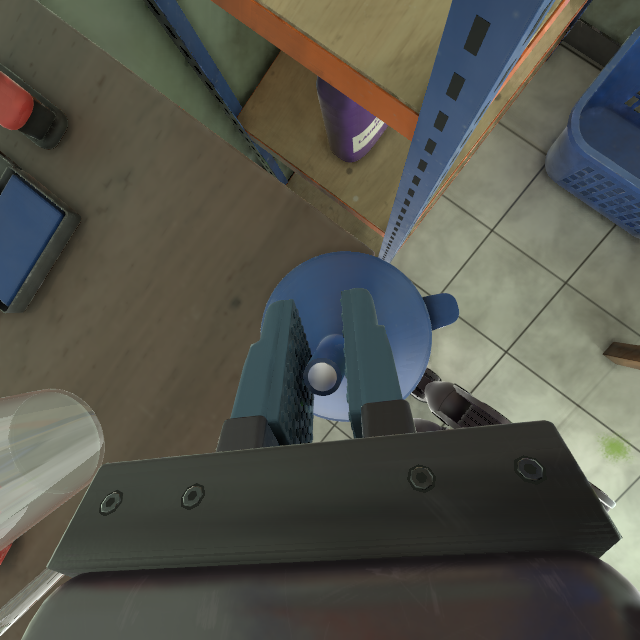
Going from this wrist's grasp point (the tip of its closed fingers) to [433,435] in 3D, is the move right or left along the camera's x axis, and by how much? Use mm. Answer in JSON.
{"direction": "right", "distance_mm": 19}

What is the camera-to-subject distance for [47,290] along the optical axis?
0.988ft

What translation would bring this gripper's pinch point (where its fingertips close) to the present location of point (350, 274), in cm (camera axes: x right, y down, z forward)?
(1.5, -3.2, 6.3)

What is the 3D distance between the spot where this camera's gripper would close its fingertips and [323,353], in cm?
2.4

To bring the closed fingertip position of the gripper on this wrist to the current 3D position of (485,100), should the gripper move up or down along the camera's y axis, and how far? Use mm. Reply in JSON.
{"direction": "up", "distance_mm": 136}

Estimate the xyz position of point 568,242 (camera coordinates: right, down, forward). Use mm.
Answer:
(839, -262, 1101)

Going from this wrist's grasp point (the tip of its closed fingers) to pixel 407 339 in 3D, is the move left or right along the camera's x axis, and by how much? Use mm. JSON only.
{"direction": "right", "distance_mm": 48}

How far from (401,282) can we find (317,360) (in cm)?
12.2

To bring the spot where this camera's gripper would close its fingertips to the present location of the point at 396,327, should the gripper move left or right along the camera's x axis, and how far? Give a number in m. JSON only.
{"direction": "right", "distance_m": 0.040}

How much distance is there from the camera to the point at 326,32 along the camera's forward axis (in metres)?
0.259

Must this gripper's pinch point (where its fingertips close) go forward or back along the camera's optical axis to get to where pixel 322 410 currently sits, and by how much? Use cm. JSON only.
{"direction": "forward", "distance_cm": 8.0}

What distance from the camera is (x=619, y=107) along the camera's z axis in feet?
3.419

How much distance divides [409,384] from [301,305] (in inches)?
3.41

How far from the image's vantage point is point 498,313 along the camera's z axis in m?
1.142

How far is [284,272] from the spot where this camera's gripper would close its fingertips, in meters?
0.149

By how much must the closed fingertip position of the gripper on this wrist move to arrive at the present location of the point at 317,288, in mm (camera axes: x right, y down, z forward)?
(-4, -23, 57)

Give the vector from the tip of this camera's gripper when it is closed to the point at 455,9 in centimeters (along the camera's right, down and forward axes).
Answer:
(6.3, -15.4, 2.6)

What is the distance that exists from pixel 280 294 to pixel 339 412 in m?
0.085

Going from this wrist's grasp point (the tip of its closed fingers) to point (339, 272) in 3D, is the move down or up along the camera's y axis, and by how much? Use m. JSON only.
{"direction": "up", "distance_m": 0.033}

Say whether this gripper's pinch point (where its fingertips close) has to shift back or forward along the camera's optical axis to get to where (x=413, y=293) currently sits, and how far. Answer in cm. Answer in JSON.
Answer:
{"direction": "forward", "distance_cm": 7.6}
